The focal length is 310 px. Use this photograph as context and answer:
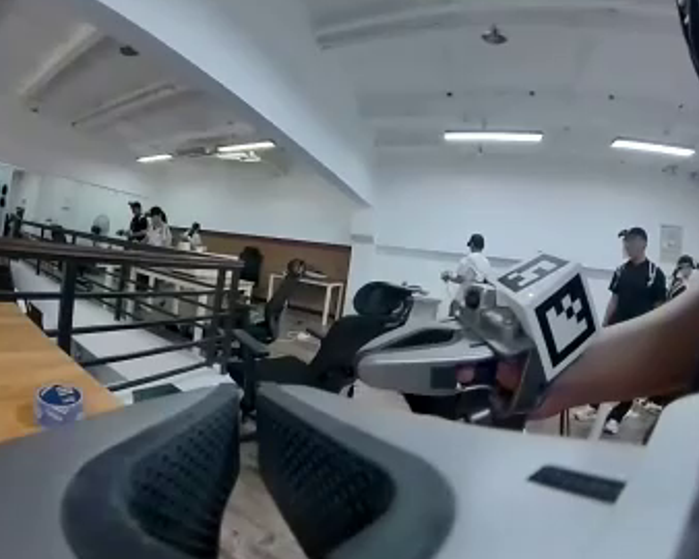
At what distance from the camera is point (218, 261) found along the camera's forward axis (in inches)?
77.55

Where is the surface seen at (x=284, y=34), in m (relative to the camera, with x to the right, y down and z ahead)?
(-0.437, -2.158, 2.229)

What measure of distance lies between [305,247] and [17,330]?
506.3 centimetres

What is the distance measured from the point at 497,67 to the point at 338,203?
3.177 m

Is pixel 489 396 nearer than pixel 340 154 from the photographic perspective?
Yes

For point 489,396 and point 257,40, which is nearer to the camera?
point 489,396

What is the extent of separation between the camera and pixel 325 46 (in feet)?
9.060

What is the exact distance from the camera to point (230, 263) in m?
2.116

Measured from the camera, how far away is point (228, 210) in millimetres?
5718

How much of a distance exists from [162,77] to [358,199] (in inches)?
137.53

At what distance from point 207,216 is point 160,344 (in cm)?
397.6

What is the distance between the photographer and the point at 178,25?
1.206 metres

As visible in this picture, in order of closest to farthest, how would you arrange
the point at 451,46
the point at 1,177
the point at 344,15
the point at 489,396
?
the point at 489,396
the point at 344,15
the point at 451,46
the point at 1,177

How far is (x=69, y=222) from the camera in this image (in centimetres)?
406.6

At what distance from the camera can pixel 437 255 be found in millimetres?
5083

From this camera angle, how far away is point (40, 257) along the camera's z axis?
85.0cm

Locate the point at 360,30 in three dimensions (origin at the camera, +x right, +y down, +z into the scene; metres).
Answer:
(0.274, -2.413, 2.592)

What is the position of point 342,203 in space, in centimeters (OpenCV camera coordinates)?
(-9.2, -129.7, 539.1)

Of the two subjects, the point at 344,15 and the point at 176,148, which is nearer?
the point at 344,15

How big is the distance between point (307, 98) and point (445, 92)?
6.760ft

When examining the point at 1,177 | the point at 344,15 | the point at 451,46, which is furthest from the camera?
the point at 1,177

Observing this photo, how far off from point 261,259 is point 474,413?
570.1cm

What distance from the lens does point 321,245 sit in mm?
5513
